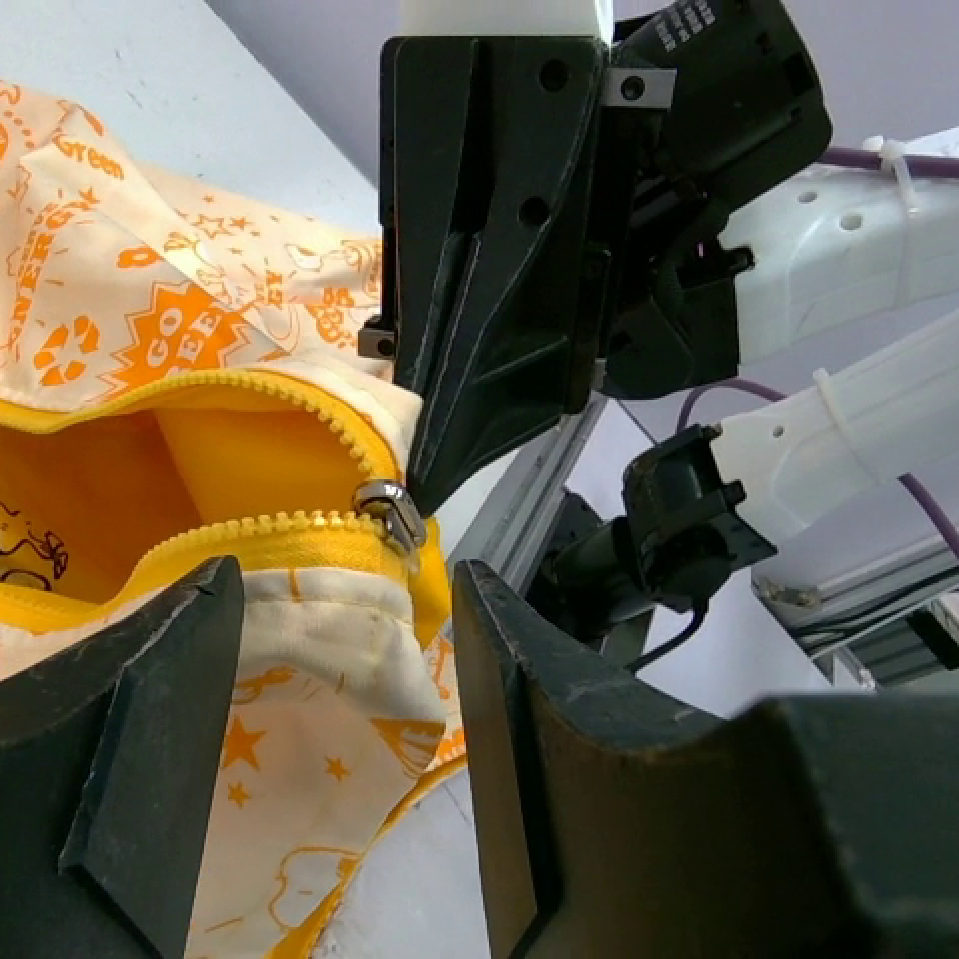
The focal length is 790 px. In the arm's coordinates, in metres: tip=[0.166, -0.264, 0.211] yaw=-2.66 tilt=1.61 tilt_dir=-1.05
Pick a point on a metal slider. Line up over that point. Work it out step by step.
Metal slider: pixel (392, 510)
Where the gripper would land: (310, 602)
Error right in the image ≈ 0.010 m
Error up in the image ≈ 0.021 m
Image right, in the arm's axes = (cos(yaw), sin(yaw)) = (cos(-2.66), sin(-2.66)) = (-0.886, -0.463)
Image up, in the arm's axes = (-sin(yaw), cos(yaw)) = (0.463, -0.886)
Move = error right × image right + error up × image up = 0.010 × (-0.886, -0.463) + 0.021 × (0.463, -0.886) = (0.001, -0.023) m
Goal = tip + move = (0.166, -0.264) + (0.001, -0.023) = (0.167, -0.287) m
Length of the move = √(0.001² + (-0.023)²) = 0.023 m
Already lined up (within 0.02 m)? 0.023 ≥ 0.02, so no
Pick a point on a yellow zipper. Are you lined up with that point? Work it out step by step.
Yellow zipper: pixel (278, 530)
Where the gripper would land: (310, 602)
Error right in the image ≈ -0.010 m
Error up in the image ≈ 0.013 m
Image right, in the arm's axes = (cos(yaw), sin(yaw)) = (cos(-2.66), sin(-2.66)) = (-0.886, -0.463)
Image up, in the arm's axes = (-sin(yaw), cos(yaw)) = (0.463, -0.886)
Move = error right × image right + error up × image up = -0.010 × (-0.886, -0.463) + 0.013 × (0.463, -0.886) = (0.015, -0.007) m
Goal = tip + move = (0.166, -0.264) + (0.015, -0.007) = (0.181, -0.271) m
Length of the move = √(0.015² + (-0.007)²) = 0.017 m
Lined up (within 0.02 m)? 0.017 < 0.02, so yes
